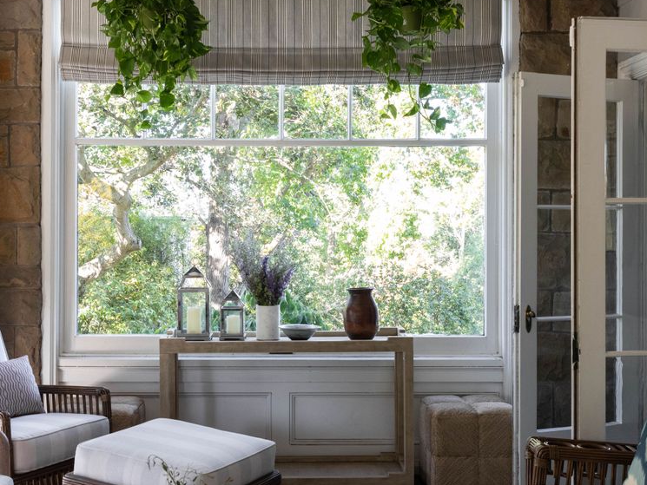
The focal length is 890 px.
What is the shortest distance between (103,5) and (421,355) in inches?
95.7

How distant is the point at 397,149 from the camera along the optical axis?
16.2ft

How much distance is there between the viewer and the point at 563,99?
14.5 feet

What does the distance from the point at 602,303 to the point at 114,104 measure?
9.63 feet

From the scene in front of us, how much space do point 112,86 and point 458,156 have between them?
6.29ft

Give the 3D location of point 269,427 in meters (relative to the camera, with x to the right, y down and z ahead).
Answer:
(-0.29, 1.00, 4.80)

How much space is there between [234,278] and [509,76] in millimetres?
1853

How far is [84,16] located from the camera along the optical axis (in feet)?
15.9

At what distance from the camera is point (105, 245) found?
4946 mm

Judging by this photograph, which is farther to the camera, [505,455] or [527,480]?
[505,455]

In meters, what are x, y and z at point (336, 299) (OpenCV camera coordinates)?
(0.07, 0.32, 4.97)

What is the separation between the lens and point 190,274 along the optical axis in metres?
4.51

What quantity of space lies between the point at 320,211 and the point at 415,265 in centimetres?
61

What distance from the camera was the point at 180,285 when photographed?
190 inches

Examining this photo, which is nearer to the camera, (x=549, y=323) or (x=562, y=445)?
(x=562, y=445)

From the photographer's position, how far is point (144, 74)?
14.2 ft

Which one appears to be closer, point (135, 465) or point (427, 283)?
point (135, 465)

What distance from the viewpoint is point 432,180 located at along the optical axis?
195 inches

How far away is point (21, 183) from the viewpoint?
477 cm

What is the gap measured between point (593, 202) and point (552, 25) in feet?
6.01

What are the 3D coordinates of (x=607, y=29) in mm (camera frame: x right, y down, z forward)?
(1027, -771, 3241)
